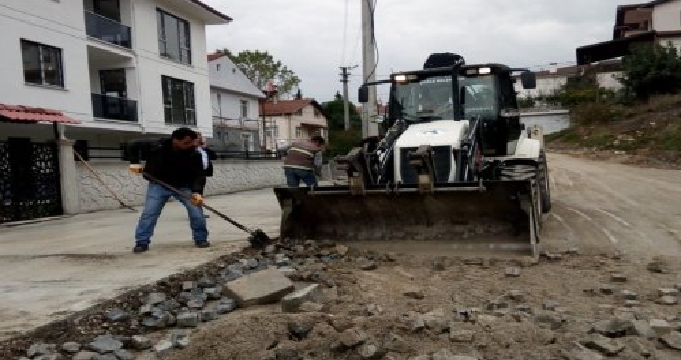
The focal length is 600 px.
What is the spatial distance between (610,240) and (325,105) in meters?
58.7

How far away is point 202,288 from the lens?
5.93m

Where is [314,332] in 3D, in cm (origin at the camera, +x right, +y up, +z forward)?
(-19, -109, 432)

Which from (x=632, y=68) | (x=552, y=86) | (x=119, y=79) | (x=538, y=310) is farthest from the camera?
(x=552, y=86)

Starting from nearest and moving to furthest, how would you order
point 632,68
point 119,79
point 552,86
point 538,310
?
point 538,310, point 119,79, point 632,68, point 552,86

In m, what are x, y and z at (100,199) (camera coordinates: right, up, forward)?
(-6.18, -0.51, 15.49)

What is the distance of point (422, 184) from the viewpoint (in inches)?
290

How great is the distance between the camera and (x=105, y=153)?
22366 millimetres

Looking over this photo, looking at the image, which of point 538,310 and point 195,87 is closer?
point 538,310

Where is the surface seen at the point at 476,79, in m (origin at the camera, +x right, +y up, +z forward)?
(2.12, 1.56, 9.45)

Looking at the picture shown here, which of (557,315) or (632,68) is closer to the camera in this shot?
(557,315)

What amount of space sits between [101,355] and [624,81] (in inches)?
1323

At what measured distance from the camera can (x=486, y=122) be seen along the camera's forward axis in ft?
30.4

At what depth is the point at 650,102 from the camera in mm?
29599

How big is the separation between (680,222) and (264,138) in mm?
40364

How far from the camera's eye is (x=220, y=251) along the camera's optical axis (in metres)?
7.63

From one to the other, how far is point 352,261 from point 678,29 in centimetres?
4524

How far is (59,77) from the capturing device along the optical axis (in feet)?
62.0

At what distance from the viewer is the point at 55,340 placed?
442 cm

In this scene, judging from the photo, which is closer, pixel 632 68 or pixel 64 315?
pixel 64 315

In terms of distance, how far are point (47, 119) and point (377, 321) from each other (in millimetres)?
13372

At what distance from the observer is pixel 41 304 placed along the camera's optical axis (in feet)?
17.0

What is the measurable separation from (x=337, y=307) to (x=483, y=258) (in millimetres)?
2531
